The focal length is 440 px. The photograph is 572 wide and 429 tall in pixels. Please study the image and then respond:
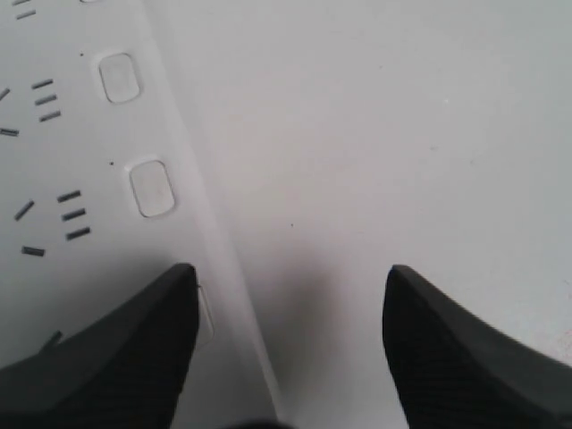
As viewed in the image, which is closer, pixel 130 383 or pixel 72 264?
pixel 130 383

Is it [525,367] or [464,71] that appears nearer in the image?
[525,367]

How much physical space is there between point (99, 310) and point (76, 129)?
5.9 centimetres

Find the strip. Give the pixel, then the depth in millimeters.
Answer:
(70, 197), 139 millimeters

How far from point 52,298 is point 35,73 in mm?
76

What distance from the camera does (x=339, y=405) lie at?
5.83 inches

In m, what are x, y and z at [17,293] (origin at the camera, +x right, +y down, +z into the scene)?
(-0.079, 0.029, 0.132)

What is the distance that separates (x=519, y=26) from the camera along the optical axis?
185 mm

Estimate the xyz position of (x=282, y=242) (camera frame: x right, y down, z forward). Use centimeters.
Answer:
(-0.1, 1.7, 16.2)

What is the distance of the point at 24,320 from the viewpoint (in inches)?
5.12

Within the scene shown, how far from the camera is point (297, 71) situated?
180 millimetres

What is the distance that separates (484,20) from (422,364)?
15.3cm

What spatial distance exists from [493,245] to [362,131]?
0.210 feet

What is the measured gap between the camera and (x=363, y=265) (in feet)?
0.53

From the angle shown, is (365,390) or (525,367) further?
(365,390)

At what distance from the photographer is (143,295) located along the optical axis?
9.6 centimetres

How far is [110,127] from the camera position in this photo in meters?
0.15

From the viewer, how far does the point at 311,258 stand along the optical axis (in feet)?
0.53
